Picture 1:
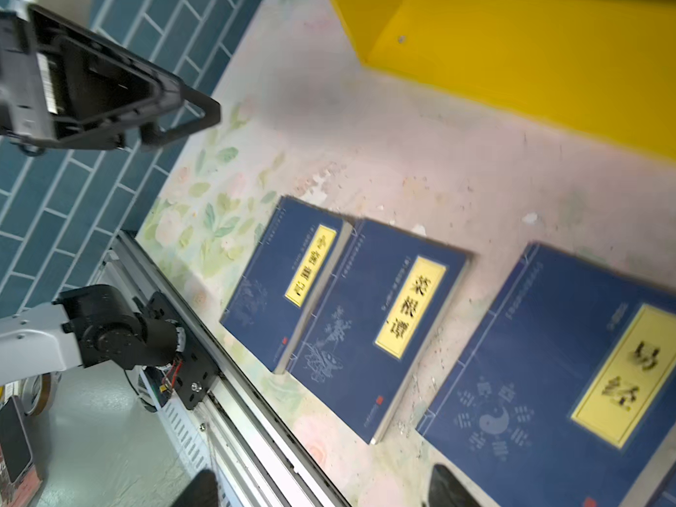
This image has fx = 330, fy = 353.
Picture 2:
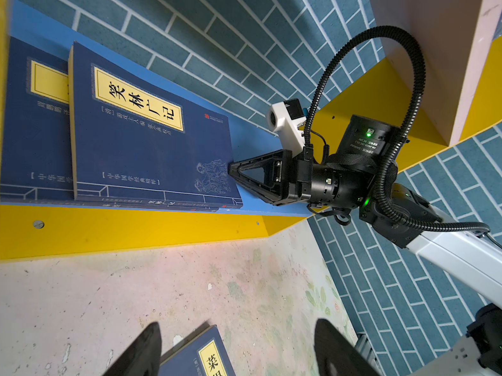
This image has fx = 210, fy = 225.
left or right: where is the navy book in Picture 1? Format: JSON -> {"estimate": "right"}
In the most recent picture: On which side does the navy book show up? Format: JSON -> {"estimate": "left"}
